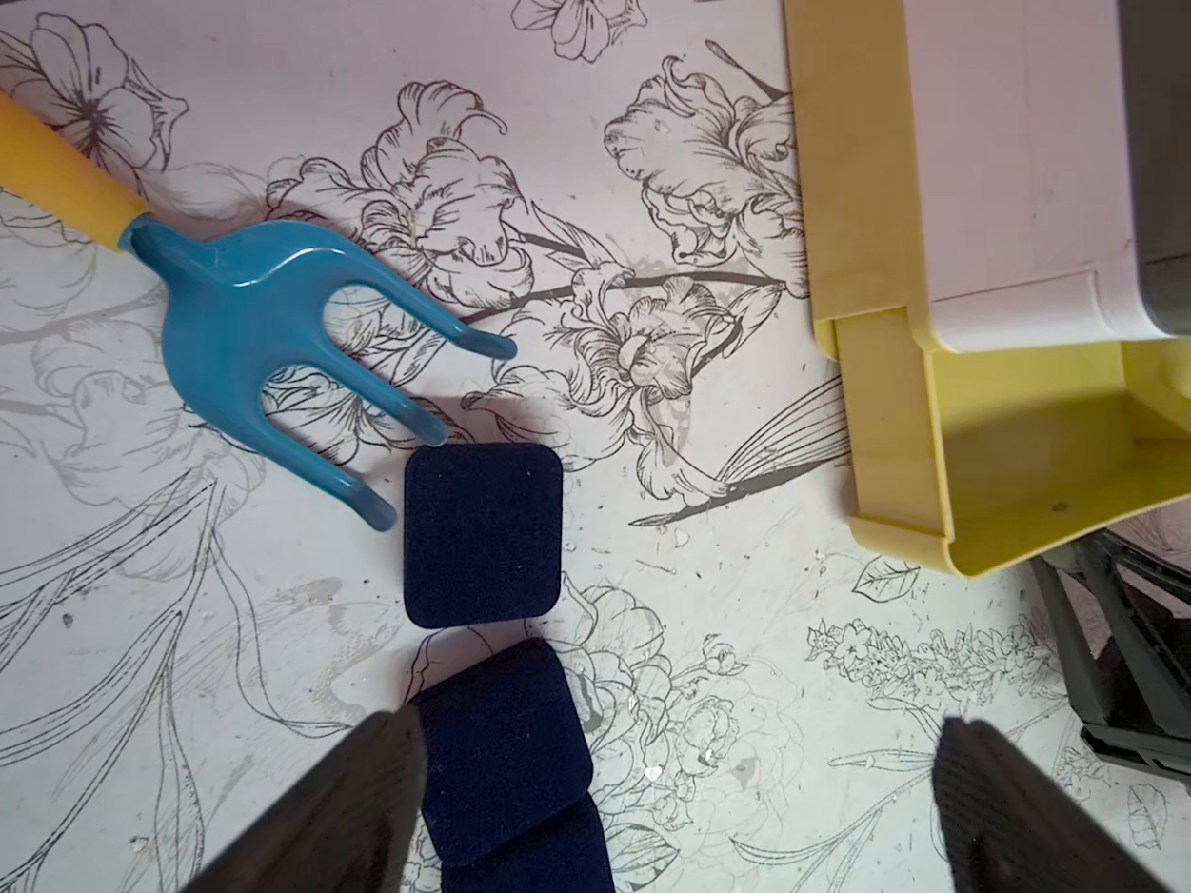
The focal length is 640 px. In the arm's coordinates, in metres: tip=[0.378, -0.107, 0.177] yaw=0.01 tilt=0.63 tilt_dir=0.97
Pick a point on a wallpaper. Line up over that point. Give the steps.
Wallpaper: pixel (443, 41)
Spot straight below the gripper: (525, 555)
Offset right in the picture ≈ -0.028 m
Offset up in the picture ≈ 0.177 m
Picture right, in the arm's axes = (cos(yaw), sin(yaw)) = (cos(0.01), sin(0.01)) = (1.000, 0.010)
Picture up, in the arm's axes = (-sin(yaw), cos(yaw)) = (-0.010, 1.000)
Move = offset right · picture right + offset up · picture up = -0.028 · (1.000, 0.010) + 0.177 · (-0.010, 1.000) = (-0.030, 0.177) m
Goal = tip + move = (0.378, -0.107) + (-0.030, 0.177) = (0.348, 0.070) m
Length of the move = √((-0.030)² + 0.177²) = 0.180 m
Lined up to begin with (within 0.02 m)? 0.180 ≥ 0.02, so no
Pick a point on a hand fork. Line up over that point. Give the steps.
Hand fork: pixel (252, 284)
Spot straight below the gripper: (525, 555)
Offset right in the picture ≈ -0.086 m
Offset up in the picture ≈ 0.088 m
Picture right, in the arm's axes = (cos(yaw), sin(yaw)) = (cos(0.01), sin(0.01)) = (1.000, 0.010)
Picture up, in the arm's axes = (-sin(yaw), cos(yaw)) = (-0.010, 1.000)
Move = offset right · picture right + offset up · picture up = -0.086 · (1.000, 0.010) + 0.088 · (-0.010, 1.000) = (-0.087, 0.087) m
Goal = tip + move = (0.378, -0.107) + (-0.087, 0.087) = (0.291, -0.020) m
Length of the move = √((-0.087)² + 0.087²) = 0.123 m
Lined up to begin with (within 0.02 m)? 0.123 ≥ 0.02, so no
